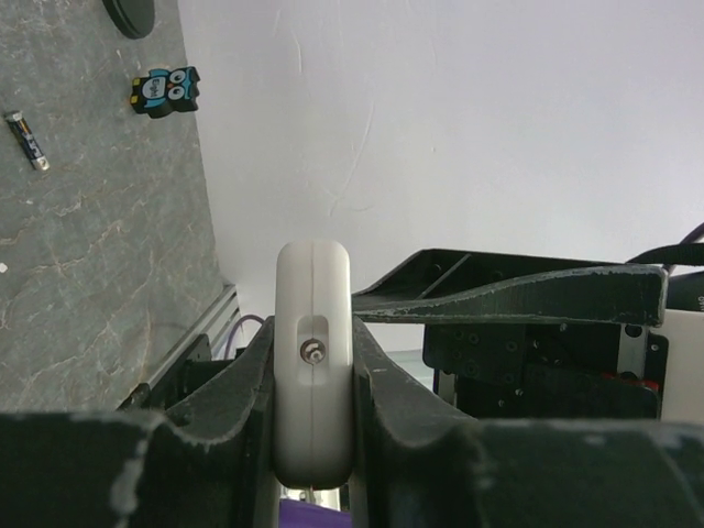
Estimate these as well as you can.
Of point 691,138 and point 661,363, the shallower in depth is point 661,363.
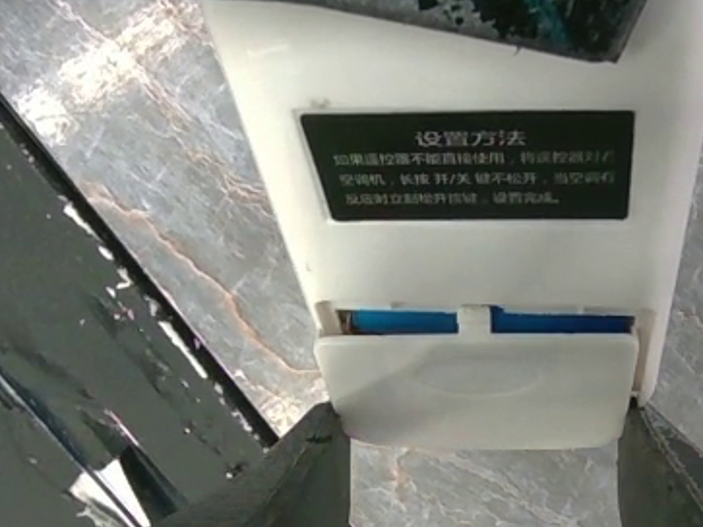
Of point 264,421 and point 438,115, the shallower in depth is point 438,115.
